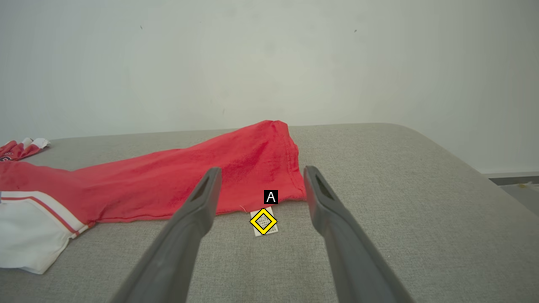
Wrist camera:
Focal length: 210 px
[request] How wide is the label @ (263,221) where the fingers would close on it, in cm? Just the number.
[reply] 2.6
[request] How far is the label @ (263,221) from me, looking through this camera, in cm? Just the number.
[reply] 24.0
